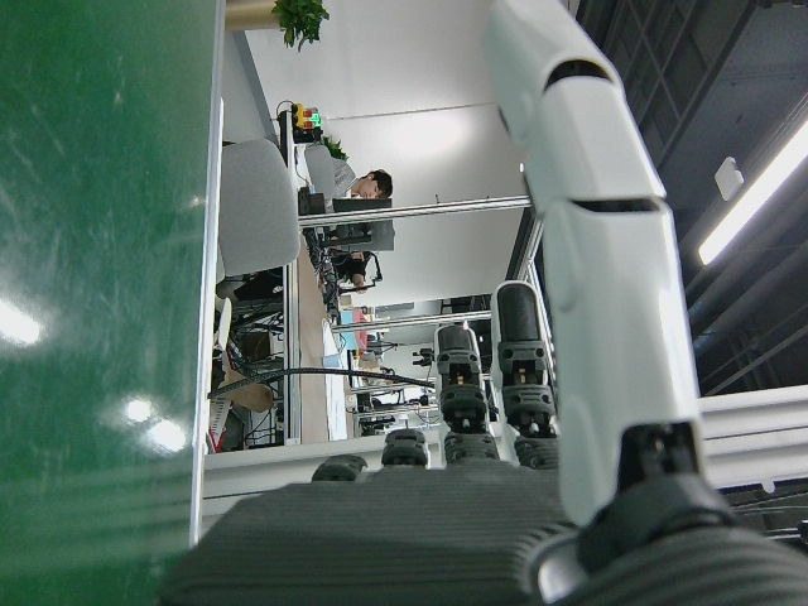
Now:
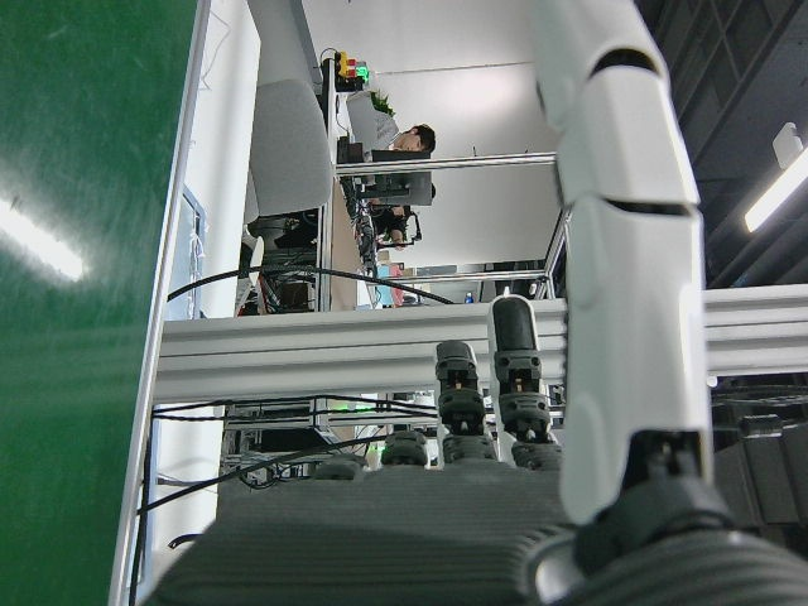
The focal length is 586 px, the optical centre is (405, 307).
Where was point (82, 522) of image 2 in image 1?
out of view
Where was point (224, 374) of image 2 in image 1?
hidden
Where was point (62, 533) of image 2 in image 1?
out of view
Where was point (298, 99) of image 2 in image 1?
[264, 158]
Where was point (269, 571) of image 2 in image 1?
on the gripper
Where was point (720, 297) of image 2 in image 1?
[767, 398]
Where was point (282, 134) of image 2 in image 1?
[247, 194]
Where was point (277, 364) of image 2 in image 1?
hidden
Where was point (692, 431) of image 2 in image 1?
on the gripper
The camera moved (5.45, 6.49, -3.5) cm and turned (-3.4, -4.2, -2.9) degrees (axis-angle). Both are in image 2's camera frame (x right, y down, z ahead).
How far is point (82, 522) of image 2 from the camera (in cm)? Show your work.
In image 1: out of view, so can't triangulate
Depth ≈ 24.9 cm
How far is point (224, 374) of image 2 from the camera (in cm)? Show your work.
In image 1: hidden, so can't triangulate
Depth ≈ 45.7 cm
